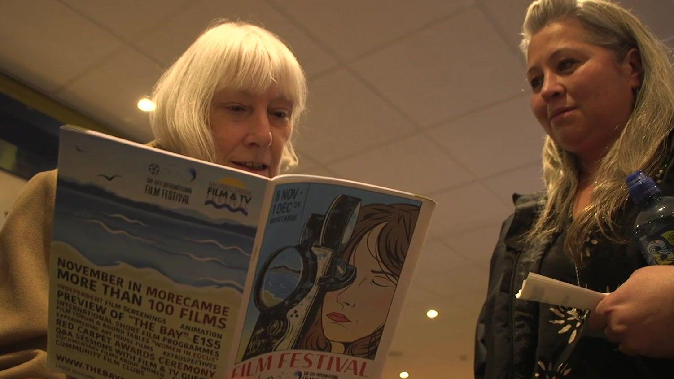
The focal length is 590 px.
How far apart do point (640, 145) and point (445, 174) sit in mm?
2541

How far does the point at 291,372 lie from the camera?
699mm

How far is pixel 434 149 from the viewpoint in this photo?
3.16m

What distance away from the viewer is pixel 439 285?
518cm

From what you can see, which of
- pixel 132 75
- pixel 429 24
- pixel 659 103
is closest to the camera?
pixel 659 103

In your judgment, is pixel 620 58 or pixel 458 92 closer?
pixel 620 58

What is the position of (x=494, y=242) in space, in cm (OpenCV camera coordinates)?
(117, 40, 433)

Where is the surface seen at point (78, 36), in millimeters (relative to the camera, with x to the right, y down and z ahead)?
(-1106, -657, 2593)

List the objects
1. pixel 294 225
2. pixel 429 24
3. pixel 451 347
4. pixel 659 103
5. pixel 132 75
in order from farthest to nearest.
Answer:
pixel 451 347 → pixel 132 75 → pixel 429 24 → pixel 659 103 → pixel 294 225

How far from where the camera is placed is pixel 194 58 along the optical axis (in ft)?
3.37

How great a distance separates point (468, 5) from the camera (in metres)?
2.21

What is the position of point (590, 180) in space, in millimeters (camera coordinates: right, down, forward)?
(446, -15, 1014)

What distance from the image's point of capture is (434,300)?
219 inches

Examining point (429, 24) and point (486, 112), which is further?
point (486, 112)

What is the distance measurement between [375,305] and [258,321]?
149 millimetres

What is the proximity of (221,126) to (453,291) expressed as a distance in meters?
4.64

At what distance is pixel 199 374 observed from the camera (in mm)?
633

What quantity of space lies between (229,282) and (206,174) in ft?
0.37

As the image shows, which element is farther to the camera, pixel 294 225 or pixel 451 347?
pixel 451 347

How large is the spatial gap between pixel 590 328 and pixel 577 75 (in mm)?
448

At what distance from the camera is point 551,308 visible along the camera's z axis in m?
0.87

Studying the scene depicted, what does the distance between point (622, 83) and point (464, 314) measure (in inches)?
207

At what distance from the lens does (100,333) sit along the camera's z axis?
63cm
